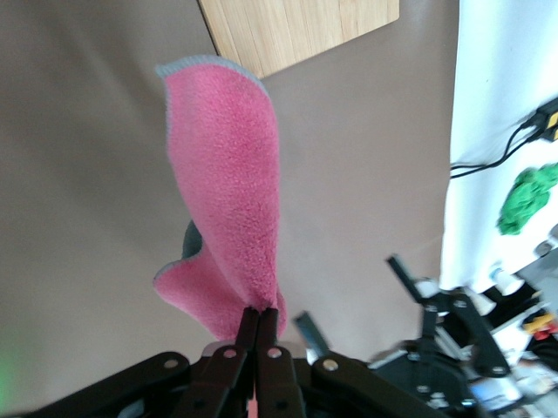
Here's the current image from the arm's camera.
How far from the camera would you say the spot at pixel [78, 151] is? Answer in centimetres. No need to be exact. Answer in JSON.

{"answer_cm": 39}

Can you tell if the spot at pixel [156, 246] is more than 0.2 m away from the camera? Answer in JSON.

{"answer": true}

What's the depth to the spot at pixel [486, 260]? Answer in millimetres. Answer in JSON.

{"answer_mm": 1040}

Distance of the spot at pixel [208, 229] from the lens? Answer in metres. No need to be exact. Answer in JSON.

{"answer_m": 0.15}

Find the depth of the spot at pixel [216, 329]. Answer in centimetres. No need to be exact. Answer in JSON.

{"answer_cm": 17}

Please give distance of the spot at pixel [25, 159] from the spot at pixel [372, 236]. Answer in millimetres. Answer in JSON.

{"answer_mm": 600}

